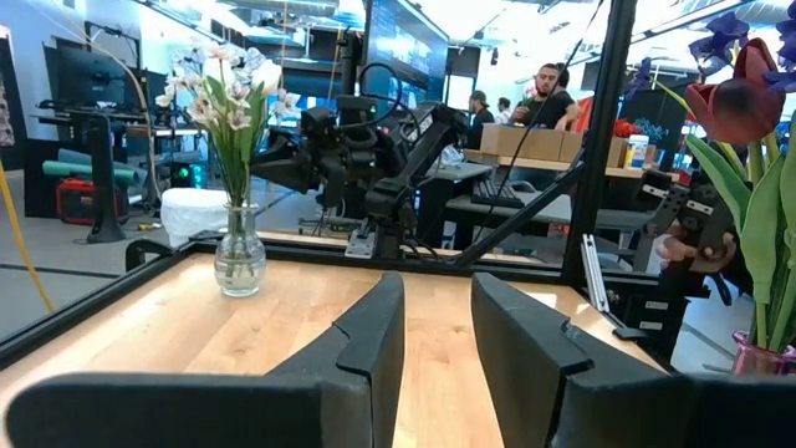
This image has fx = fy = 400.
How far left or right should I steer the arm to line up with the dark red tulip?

Right: 16.9 centimeters.

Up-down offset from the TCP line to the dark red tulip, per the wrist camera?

Up: 4.4 centimeters.

